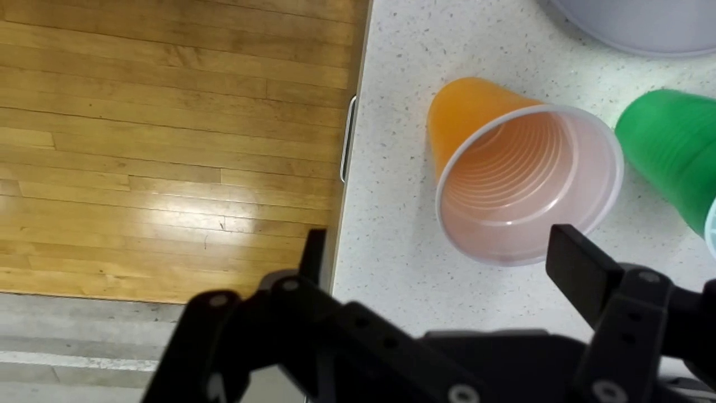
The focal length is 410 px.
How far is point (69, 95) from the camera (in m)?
1.123
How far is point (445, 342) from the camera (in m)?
0.096
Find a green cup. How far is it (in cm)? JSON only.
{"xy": [664, 130], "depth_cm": 26.3}
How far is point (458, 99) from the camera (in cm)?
24.3
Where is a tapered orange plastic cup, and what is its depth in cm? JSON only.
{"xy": [528, 157], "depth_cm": 26.9}
